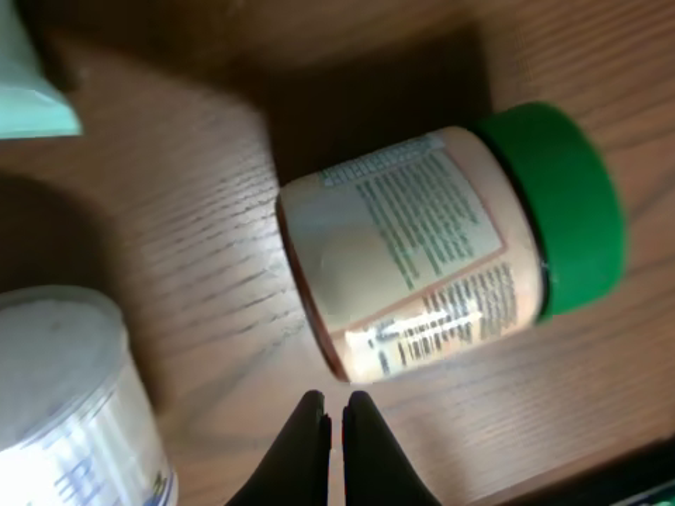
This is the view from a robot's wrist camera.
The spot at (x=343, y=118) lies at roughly 158 millimeters from the camera.
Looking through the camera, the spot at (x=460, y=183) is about 117 millimeters away.
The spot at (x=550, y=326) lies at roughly 223 millimeters from the camera.
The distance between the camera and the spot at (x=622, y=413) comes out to 267 millimeters.
